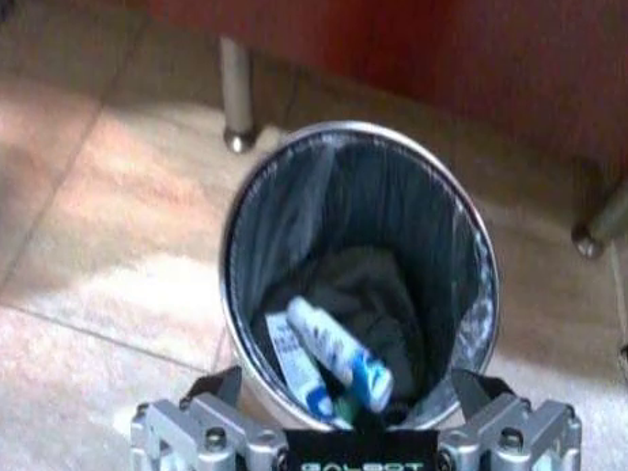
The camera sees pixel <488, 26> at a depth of 479 mm.
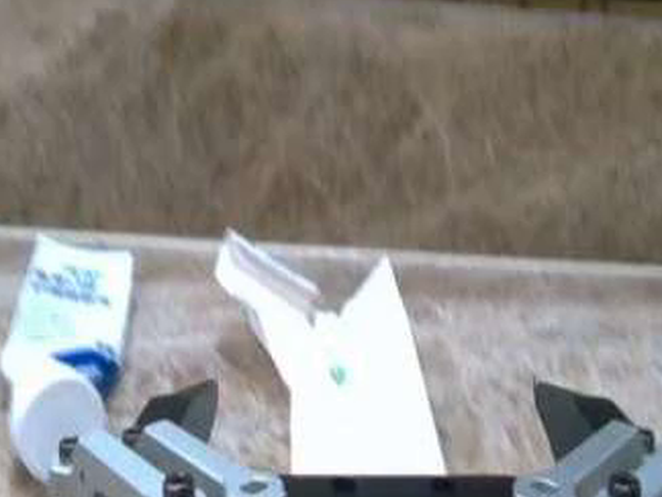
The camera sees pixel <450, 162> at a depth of 420 mm.
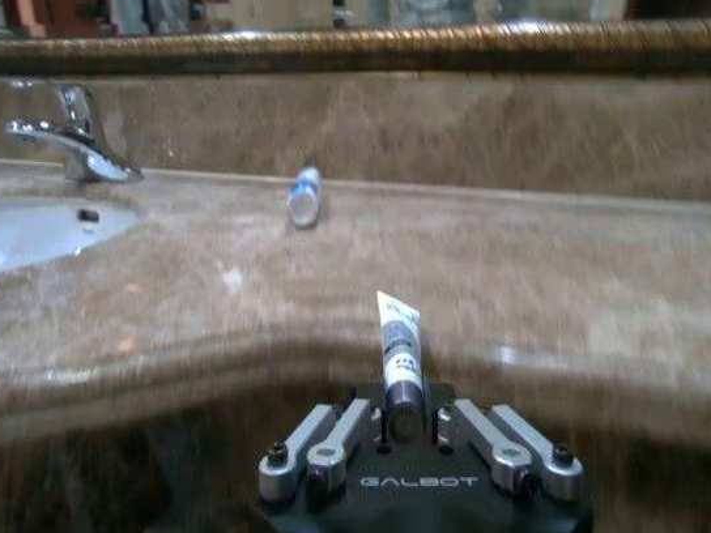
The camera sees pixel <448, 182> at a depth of 652 mm.
